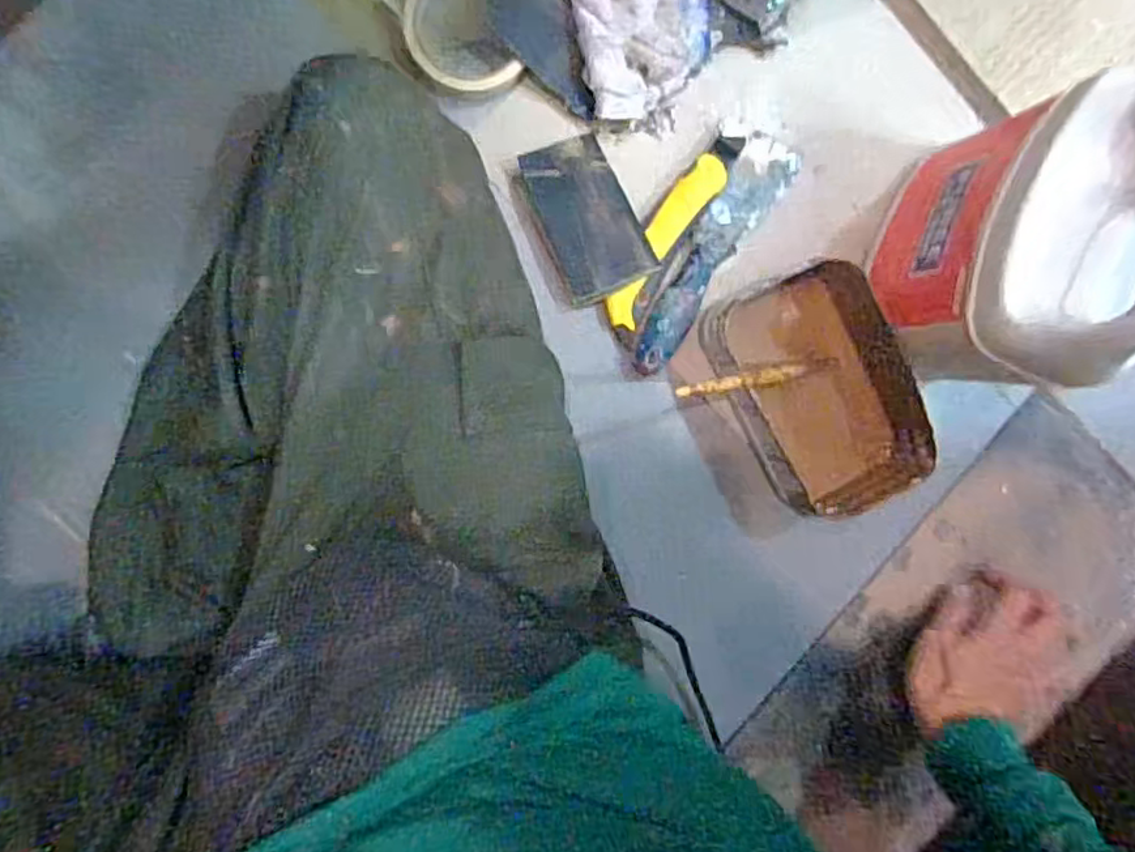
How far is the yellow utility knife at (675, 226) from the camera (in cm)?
59.7
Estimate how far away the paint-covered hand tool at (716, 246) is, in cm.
60.2
